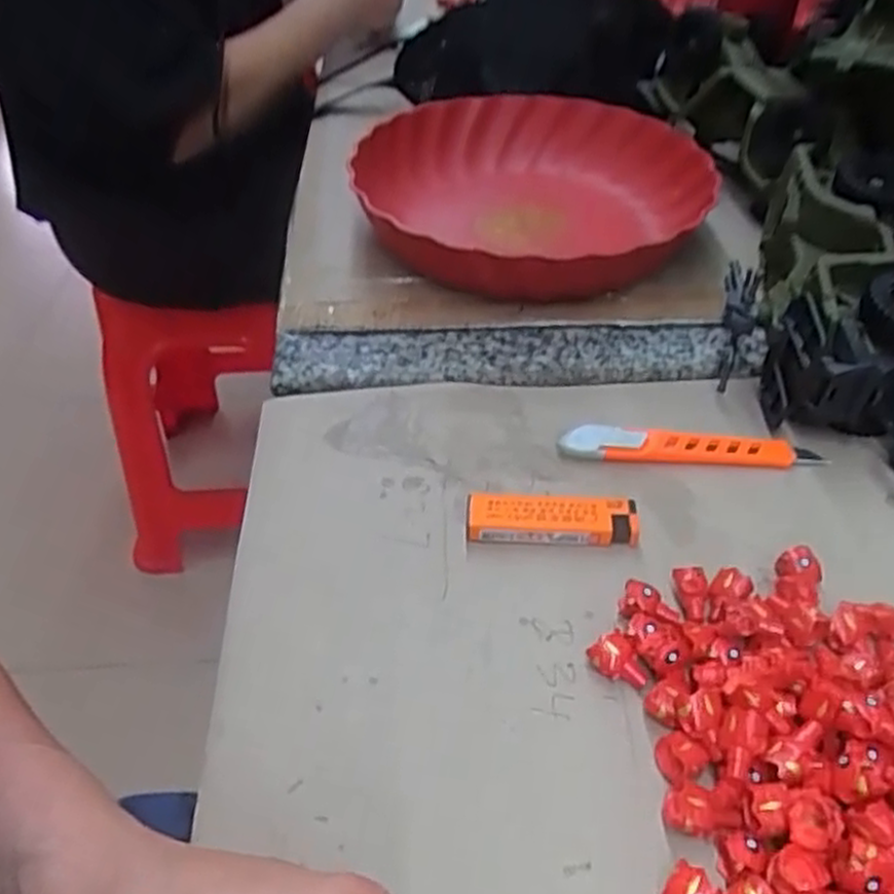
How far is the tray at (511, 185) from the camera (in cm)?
56.4
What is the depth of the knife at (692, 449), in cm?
42.6
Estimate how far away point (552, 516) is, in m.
0.381
